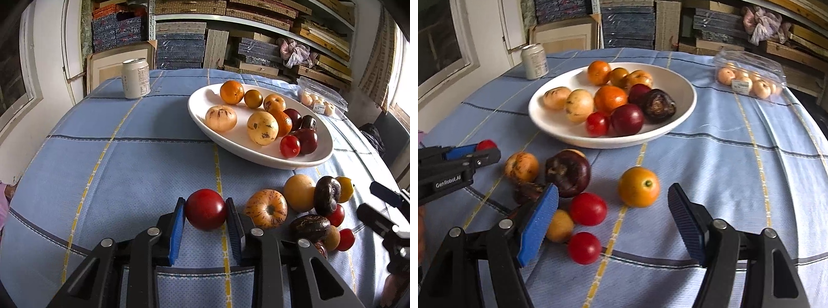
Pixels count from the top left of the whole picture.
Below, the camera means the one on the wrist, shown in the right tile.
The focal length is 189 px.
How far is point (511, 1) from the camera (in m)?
1.067
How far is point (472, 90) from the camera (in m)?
1.060
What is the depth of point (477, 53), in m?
1.021
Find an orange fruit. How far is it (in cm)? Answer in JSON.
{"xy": [638, 186], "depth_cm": 14.8}
